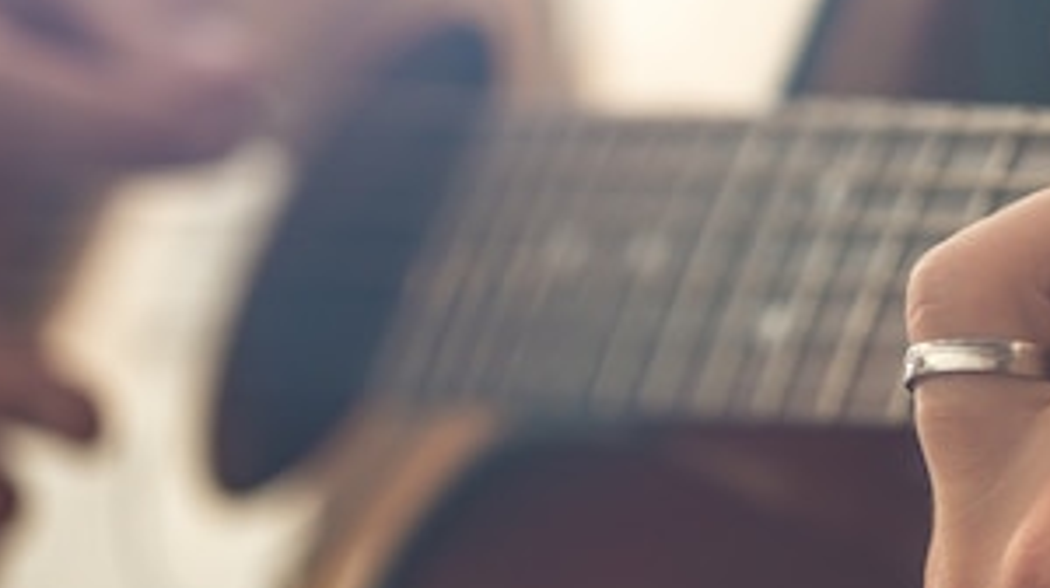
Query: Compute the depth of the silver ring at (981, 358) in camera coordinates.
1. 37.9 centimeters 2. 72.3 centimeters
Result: 1
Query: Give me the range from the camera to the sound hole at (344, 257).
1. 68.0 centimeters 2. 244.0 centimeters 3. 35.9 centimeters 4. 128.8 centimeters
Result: 1
